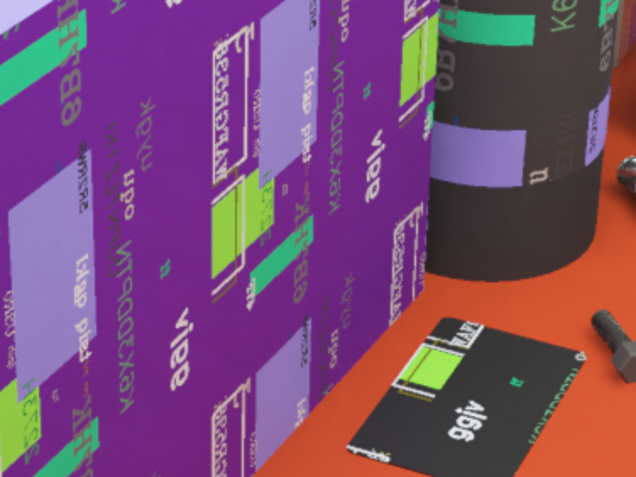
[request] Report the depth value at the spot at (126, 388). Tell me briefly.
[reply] Maybe 24.1 inches.
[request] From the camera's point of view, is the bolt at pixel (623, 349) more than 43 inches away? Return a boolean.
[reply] false
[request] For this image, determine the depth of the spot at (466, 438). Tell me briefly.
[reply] 28.5 inches, roughly.
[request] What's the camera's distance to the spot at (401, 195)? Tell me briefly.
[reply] 29.7 inches or so.
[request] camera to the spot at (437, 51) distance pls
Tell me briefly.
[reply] Around 30.0 inches.
